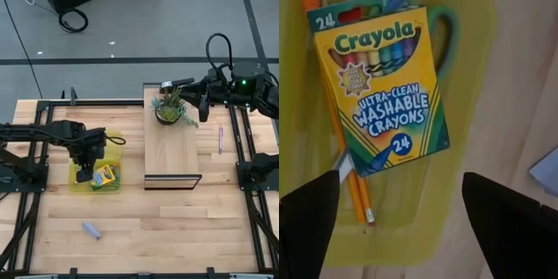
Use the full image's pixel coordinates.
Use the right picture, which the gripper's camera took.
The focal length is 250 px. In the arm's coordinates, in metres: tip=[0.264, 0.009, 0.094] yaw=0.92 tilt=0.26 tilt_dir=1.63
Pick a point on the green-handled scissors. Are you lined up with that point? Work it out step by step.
Green-handled scissors: pixel (445, 35)
Spot straight below the gripper: (379, 152)
Offset right in the image ≈ 0.061 m
Offset up in the image ≈ 0.087 m
Image right, in the arm's axes = (cos(yaw), sin(yaw)) = (cos(0.92), sin(0.92)) = (0.606, 0.796)
Image up, in the arm's axes = (-sin(yaw), cos(yaw)) = (-0.796, 0.606)
Move = offset right × image right + offset up × image up = 0.061 × (0.606, 0.796) + 0.087 × (-0.796, 0.606) = (-0.032, 0.101) m
New position = tip + move = (0.264, 0.009) + (-0.032, 0.101) = (0.232, 0.110) m
Length of the move = √((-0.032)² + 0.101²) = 0.106 m
Lined up (within 0.02 m)? 0.106 ≥ 0.02, so no
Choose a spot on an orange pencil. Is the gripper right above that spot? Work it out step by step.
Orange pencil: pixel (352, 190)
Spot straight below the gripper: (379, 152)
Offset right in the image ≈ -0.018 m
Offset up in the image ≈ -0.040 m
Image right, in the arm's axes = (cos(yaw), sin(yaw)) = (cos(0.92), sin(0.92)) = (0.606, 0.796)
Image up, in the arm's axes = (-sin(yaw), cos(yaw)) = (-0.796, 0.606)
Move = offset right × image right + offset up × image up = -0.018 × (0.606, 0.796) + (-0.040) × (-0.796, 0.606) = (0.021, -0.039) m
New position = tip + move = (0.264, 0.009) + (0.021, -0.039) = (0.285, -0.030) m
Length of the move = √(0.021² + (-0.039)²) = 0.044 m
Lined up (within 0.02 m)? 0.044 ≥ 0.02, so no
